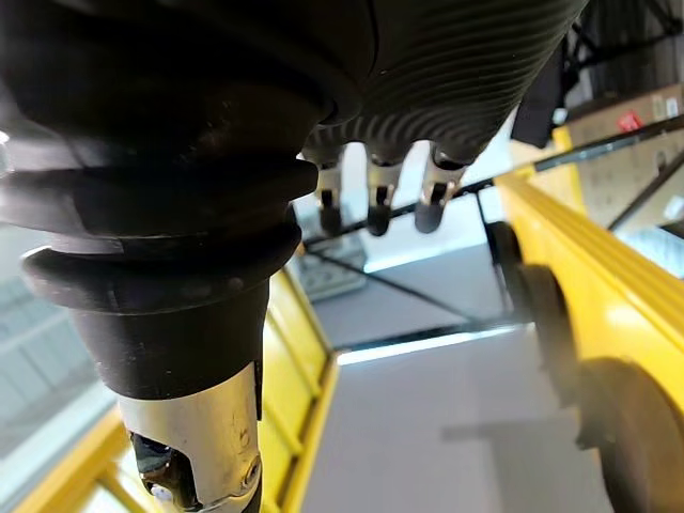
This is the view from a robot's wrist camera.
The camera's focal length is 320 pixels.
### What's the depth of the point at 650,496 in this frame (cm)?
26.2 centimeters

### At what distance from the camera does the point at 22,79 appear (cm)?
3.8 centimeters

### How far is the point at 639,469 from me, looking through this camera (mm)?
279 millimeters

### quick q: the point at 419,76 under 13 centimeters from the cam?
yep

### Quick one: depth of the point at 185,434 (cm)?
7.7 centimeters

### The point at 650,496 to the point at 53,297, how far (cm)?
42.0 centimeters

